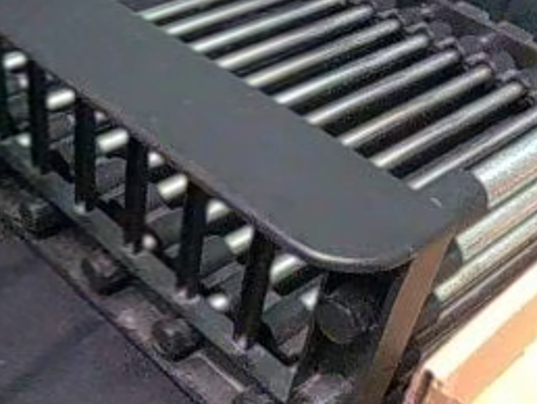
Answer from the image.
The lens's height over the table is 18 centimetres.
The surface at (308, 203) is 9 centimetres above the table.
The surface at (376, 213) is 9 centimetres above the table.
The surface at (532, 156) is 8 centimetres above the table.
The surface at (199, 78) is 9 centimetres above the table.
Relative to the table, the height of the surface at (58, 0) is 9 centimetres.
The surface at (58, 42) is 9 centimetres above the table.
